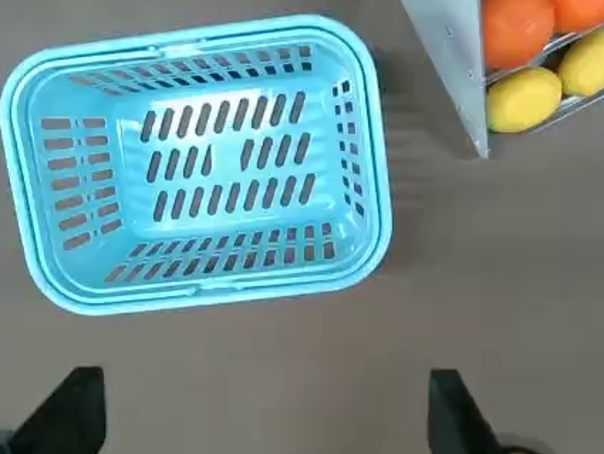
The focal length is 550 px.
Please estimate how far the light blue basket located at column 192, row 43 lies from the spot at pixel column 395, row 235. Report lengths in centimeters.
~33.0 cm
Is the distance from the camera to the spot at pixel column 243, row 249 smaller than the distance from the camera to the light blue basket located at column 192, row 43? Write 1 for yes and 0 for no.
0
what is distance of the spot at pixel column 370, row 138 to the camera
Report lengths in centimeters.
~45.7 cm
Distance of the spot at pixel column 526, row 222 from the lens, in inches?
~25.5 in
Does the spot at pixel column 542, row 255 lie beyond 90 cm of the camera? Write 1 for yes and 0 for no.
0
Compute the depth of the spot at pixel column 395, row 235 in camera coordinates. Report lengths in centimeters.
~65.5 cm
